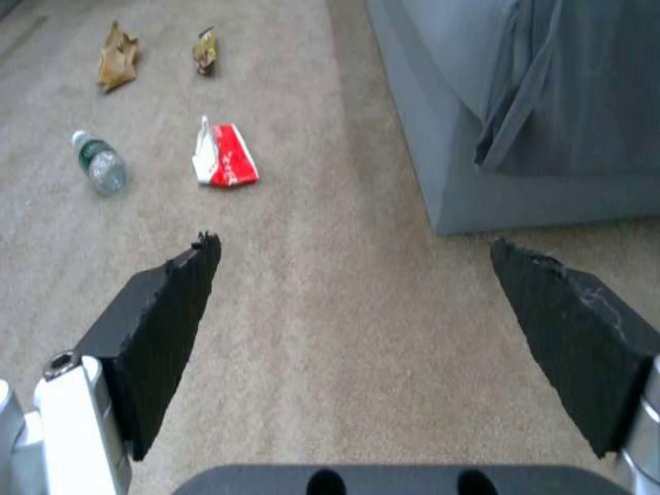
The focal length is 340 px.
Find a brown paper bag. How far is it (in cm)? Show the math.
Location: (120, 49)
Edges: (117, 86), (120, 28)
Span in the image = sqrt((120 - 117)**2 + (86 - 28)**2) = 58 px
Real span ~ 14.7 cm
Distance = focal length * real span / span in the image = 340 * 14.7 / 58 = 86.2 cm
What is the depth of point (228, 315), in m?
0.472
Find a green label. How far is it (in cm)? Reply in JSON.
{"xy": [93, 146], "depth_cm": 60.3}
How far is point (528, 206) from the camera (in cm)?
48.6
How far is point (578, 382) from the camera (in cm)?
8.8
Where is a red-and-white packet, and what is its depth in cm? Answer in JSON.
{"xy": [223, 163], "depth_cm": 61.9}
